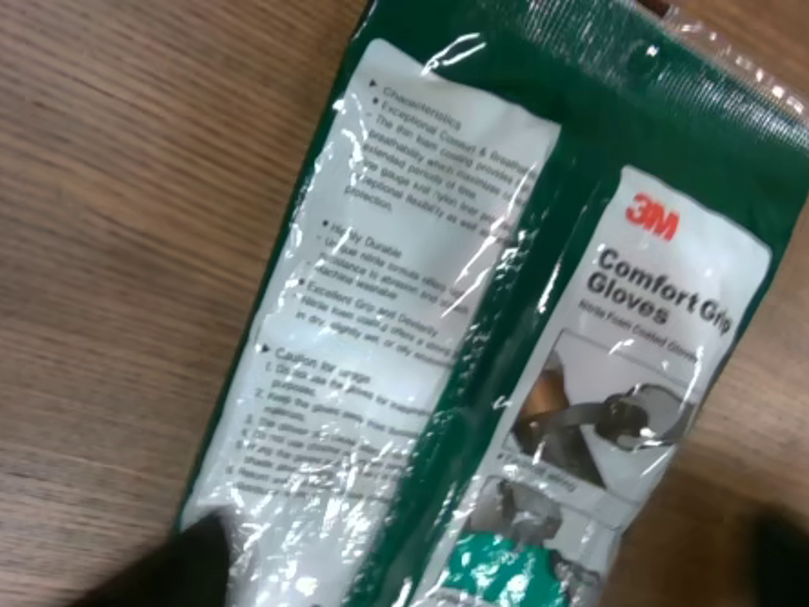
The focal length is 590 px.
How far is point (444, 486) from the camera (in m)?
0.166
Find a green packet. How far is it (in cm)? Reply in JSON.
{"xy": [560, 162], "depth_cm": 15.1}
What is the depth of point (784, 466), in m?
0.211
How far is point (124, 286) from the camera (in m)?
0.145
